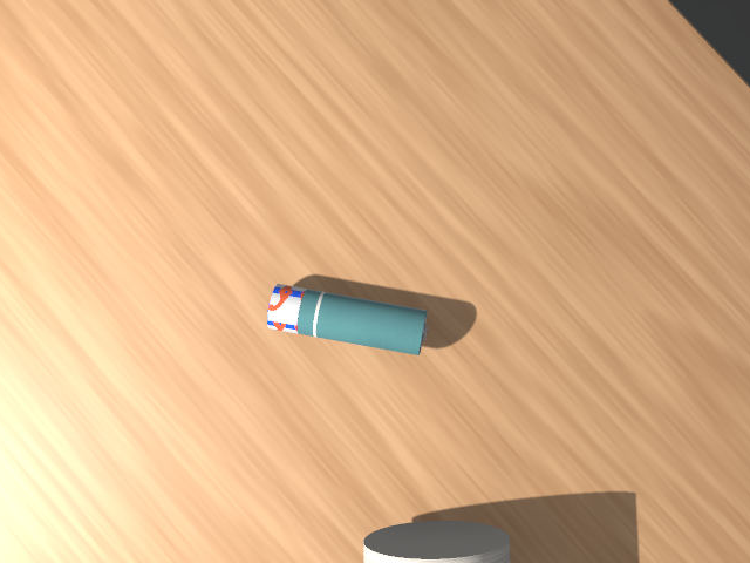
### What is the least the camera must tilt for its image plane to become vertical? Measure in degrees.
84 degrees.

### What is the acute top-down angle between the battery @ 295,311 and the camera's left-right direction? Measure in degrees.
11 degrees.

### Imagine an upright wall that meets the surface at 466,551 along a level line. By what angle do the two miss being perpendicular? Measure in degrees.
89 degrees.

